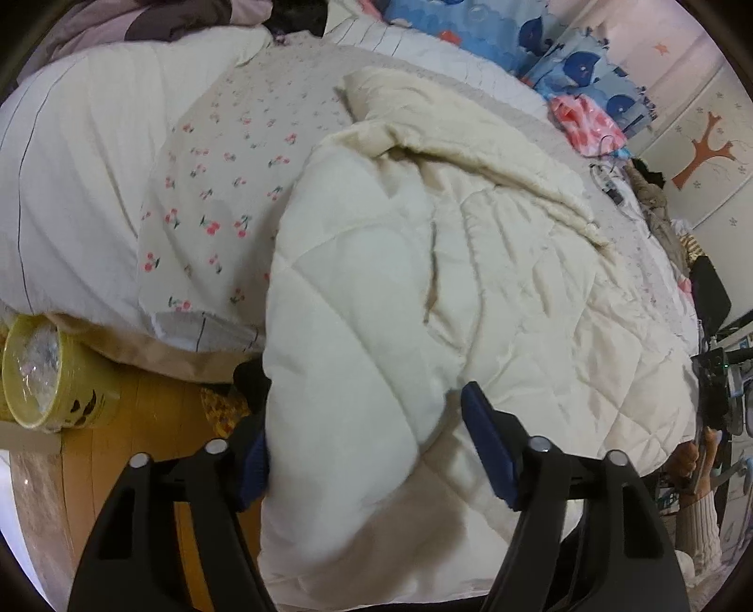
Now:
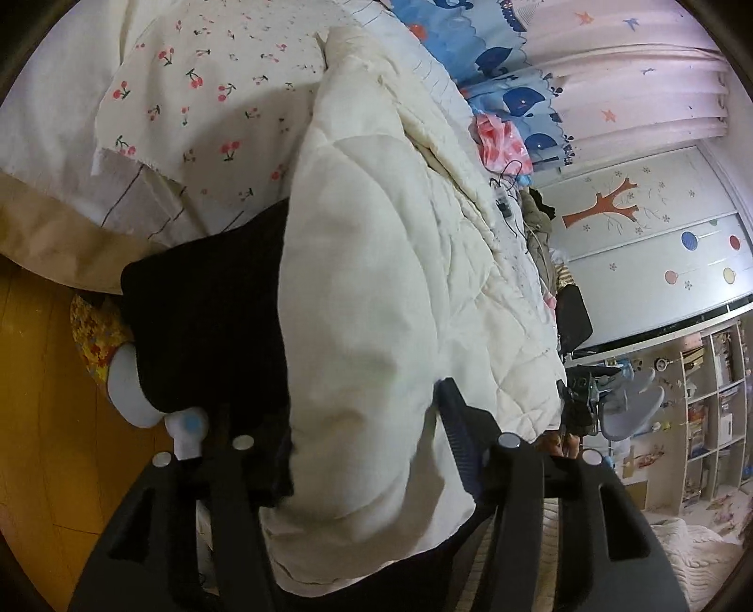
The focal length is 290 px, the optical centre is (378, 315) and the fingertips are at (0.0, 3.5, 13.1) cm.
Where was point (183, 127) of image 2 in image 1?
[219, 275]
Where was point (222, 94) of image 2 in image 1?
[240, 230]
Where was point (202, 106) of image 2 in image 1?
[229, 247]
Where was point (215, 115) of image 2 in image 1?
[244, 250]
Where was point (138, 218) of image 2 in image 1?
[225, 341]
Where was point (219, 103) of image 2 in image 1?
[241, 240]
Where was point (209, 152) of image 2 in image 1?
[255, 285]
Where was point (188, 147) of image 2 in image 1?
[233, 289]
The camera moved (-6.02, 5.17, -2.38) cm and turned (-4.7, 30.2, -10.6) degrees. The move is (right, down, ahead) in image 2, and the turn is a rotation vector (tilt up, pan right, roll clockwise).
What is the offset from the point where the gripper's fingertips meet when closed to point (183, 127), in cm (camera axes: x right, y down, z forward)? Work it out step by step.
In image 1: (219, 275)
Lens distortion: too large to triangulate
Depth: about 12.7 cm
Right of the camera: about -12.8 cm
Down from the camera: about -12.3 cm
Offset = (right, down, depth) - fingertips = (-12.8, -12.3, 12.7) - (0.0, 3.5, 13.1) = (-12.8, -15.8, -0.4) cm
Between the fingers? no
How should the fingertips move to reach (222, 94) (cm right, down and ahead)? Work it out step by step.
In image 1: (240, 230)
Lens distortion: too large to triangulate
Depth: about 13.6 cm
Right of the camera: about -11.0 cm
Down from the camera: about -15.6 cm
Offset = (right, down, depth) - fingertips = (-11.0, -15.6, 13.6) - (0.0, 3.5, 13.1) = (-11.0, -19.1, 0.5) cm
Between the fingers? no
